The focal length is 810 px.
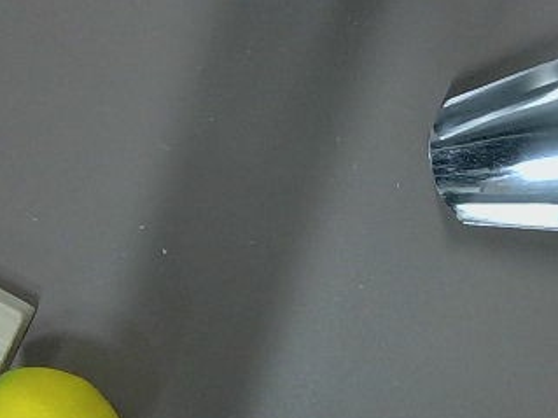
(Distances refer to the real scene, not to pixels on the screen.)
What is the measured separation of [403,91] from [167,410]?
0.237 meters

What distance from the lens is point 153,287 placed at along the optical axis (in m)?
0.493

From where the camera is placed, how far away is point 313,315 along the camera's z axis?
48.0 centimetres

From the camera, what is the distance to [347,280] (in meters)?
0.475

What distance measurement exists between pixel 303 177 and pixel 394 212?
57 mm

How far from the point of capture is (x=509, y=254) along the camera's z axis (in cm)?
45.9

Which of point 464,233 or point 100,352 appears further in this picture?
point 100,352

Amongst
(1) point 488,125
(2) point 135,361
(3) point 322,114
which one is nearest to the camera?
(1) point 488,125

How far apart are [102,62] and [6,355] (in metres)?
0.181

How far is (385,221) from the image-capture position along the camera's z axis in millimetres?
468

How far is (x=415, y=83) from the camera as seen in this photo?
458mm

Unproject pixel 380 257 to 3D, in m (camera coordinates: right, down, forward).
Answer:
(0.059, 0.029, 0.471)

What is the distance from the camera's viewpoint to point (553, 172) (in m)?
0.431

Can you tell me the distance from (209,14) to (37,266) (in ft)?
0.596

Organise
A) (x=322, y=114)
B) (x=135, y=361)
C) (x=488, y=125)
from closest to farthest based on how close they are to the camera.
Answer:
1. (x=488, y=125)
2. (x=322, y=114)
3. (x=135, y=361)

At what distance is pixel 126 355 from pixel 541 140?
274mm

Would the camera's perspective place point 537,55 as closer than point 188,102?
Yes

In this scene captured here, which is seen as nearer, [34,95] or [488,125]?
[488,125]

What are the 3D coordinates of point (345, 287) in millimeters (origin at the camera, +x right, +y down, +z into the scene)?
(39, 46, 476)

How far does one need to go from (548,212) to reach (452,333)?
9.2 cm

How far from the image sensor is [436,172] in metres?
0.456

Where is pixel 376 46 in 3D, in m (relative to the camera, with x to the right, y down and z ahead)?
(0.056, -0.093, 0.459)

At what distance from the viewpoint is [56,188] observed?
0.495 meters
